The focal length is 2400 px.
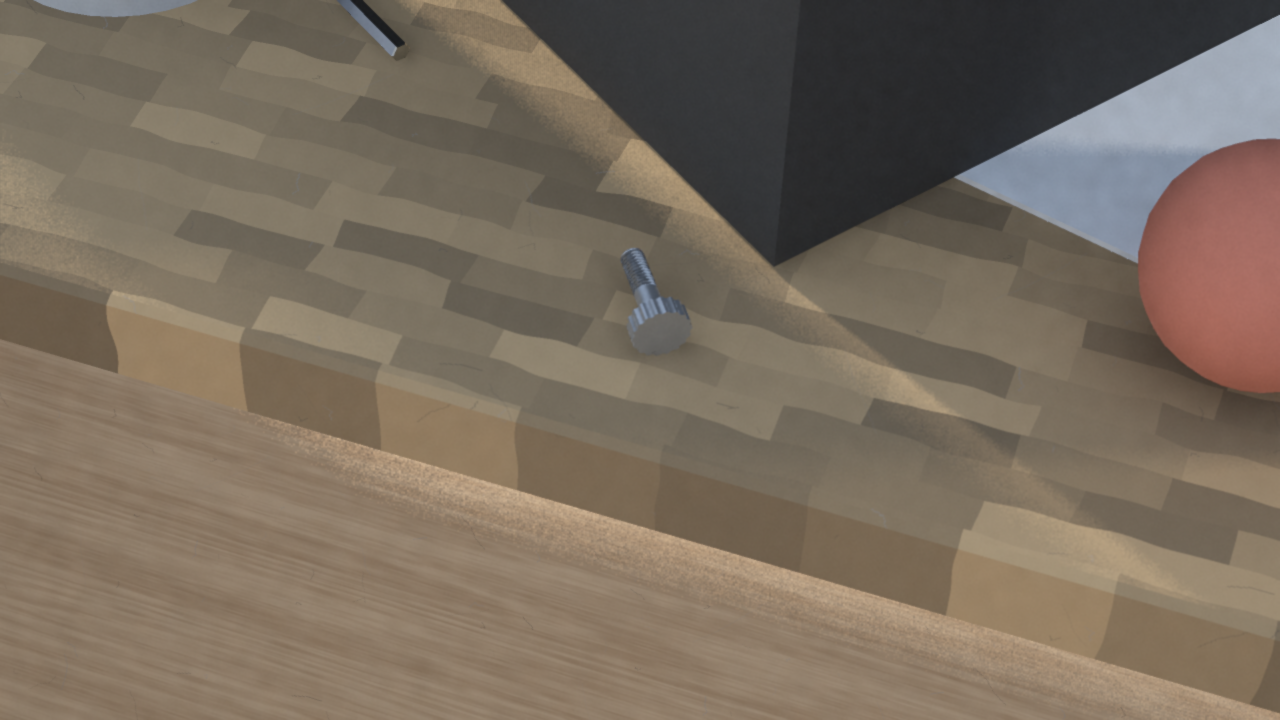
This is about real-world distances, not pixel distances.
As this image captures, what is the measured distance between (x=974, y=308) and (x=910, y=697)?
72.1 cm

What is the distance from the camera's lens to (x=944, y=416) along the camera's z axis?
54.4 centimetres

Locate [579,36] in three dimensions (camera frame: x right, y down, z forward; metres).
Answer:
(-0.015, -0.082, 0.607)

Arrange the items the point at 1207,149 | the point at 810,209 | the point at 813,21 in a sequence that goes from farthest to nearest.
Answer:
the point at 1207,149 > the point at 810,209 > the point at 813,21

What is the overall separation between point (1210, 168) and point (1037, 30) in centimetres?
6.9

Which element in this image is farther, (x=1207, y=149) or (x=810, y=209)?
(x=1207, y=149)

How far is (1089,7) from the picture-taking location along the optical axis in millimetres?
582

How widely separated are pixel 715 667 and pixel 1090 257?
0.718 meters

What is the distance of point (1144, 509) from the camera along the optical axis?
1.730ft

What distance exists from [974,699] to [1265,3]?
0.684 metres

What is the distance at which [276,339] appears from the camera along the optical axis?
1.817 ft

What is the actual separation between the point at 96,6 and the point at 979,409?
10.08 inches

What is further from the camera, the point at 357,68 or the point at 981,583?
the point at 357,68

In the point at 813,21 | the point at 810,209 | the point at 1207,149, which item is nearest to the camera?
the point at 813,21

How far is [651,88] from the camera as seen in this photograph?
0.586 meters

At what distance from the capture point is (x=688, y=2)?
55.3 cm

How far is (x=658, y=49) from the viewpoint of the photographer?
57.4 cm

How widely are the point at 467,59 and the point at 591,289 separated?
0.088 meters

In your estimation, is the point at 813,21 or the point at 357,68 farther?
the point at 357,68

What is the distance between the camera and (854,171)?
566 millimetres

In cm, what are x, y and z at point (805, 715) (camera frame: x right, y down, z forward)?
(8.6, 18.5, 125.0)

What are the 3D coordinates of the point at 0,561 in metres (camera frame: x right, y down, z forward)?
(-0.347, 0.109, 1.302)

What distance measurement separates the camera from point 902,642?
4.209ft
